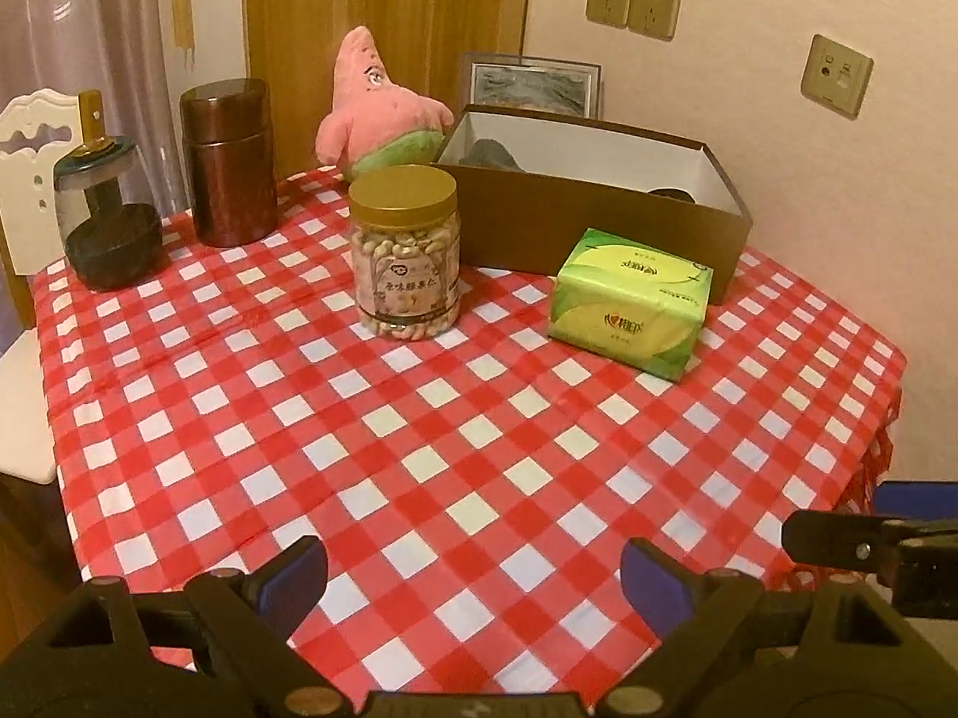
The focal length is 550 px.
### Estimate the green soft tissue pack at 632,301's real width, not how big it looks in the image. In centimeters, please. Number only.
13.3

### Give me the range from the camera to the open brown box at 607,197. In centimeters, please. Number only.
50.8

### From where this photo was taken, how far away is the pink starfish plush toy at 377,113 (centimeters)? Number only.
63.3

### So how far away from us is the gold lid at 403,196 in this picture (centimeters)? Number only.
42.3

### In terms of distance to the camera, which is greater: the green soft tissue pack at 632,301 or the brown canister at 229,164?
brown canister

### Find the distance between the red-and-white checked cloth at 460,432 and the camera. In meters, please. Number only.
0.432

